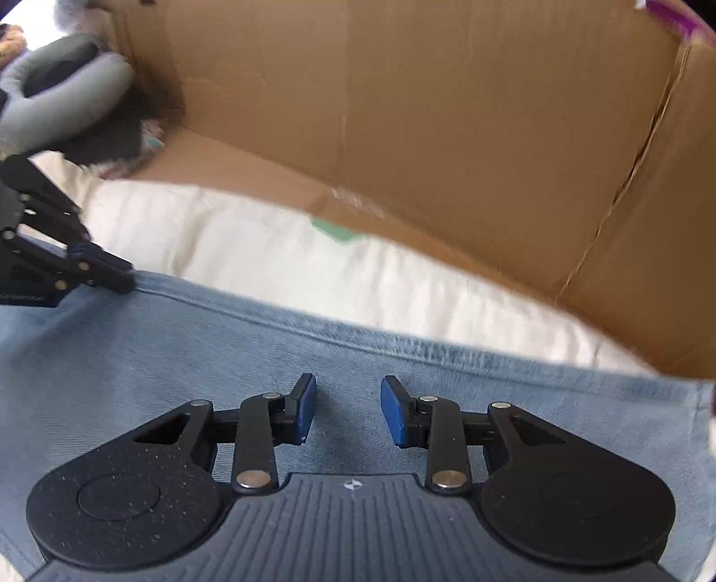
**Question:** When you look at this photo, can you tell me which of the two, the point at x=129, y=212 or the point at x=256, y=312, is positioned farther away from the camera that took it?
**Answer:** The point at x=129, y=212 sits farther back.

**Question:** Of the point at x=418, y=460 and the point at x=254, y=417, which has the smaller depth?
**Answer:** It looks like the point at x=254, y=417 is nearer.

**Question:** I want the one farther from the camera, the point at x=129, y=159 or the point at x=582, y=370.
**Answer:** That's the point at x=129, y=159.

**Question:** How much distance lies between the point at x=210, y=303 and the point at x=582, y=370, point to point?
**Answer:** Best guess: 22.8 centimetres.

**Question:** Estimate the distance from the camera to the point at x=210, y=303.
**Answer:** Its depth is about 19.3 centimetres.

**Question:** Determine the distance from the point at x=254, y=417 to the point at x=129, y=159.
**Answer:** My estimate is 42.8 centimetres.

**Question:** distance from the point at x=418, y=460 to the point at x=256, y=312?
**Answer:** Estimated: 12.0 centimetres.

